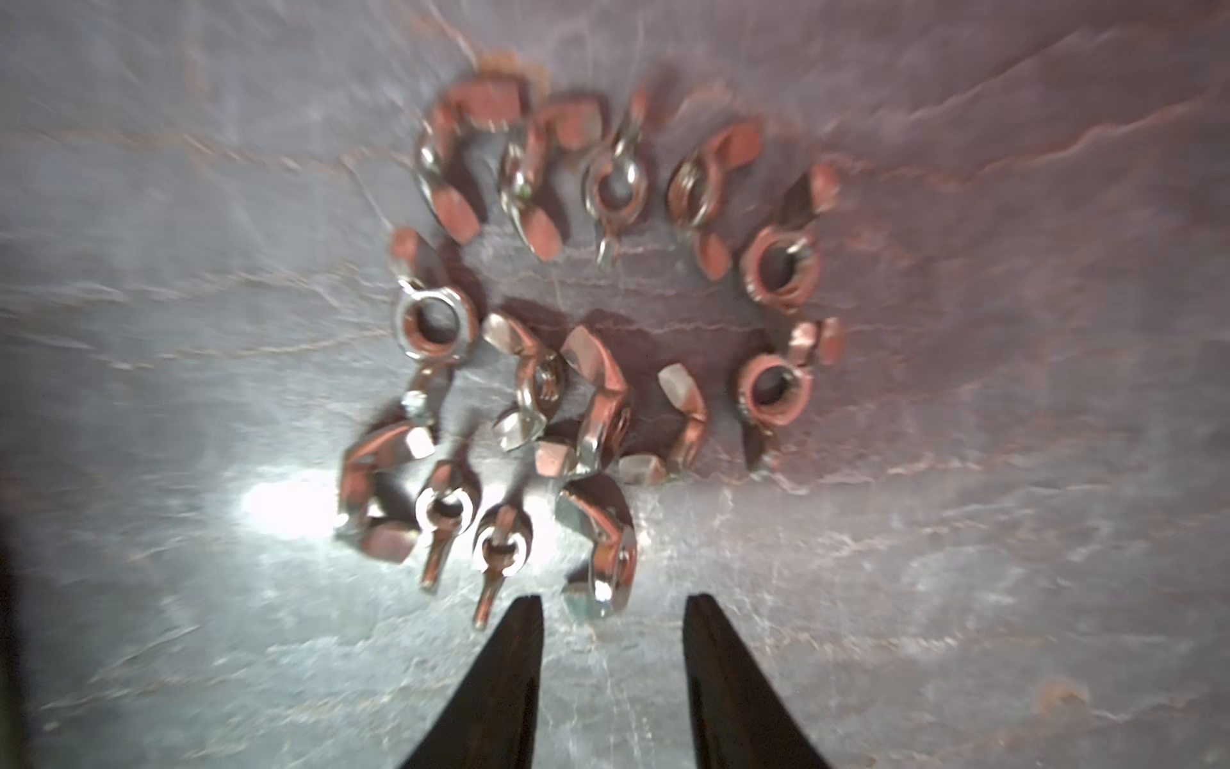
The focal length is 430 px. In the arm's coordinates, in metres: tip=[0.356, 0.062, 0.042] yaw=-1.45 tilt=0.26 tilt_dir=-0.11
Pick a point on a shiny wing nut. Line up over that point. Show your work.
Shiny wing nut: at (596, 596)
Where the gripper would land: (605, 558)
Gap right in the image ≈ -0.003 m
Gap up in the image ≈ -0.013 m
Image right, in the arm's axes = (cos(yaw), sin(yaw)) = (cos(-1.45), sin(-1.45)) = (0.121, -0.993)
Image up, in the arm's axes = (-sin(yaw), cos(yaw)) = (0.993, 0.121)
Move = gap right × image right + gap up × image up = -0.003 × (0.121, -0.993) + (-0.013) × (0.993, 0.121) = (-0.013, 0.001) m
New position = tip + move = (0.356, 0.062) + (-0.013, 0.001) = (0.343, 0.063) m
Length of the move = √((-0.013)² + 0.001²) = 0.013 m
Lined up already (within 0.02 m)? 0.013 < 0.02, so yes
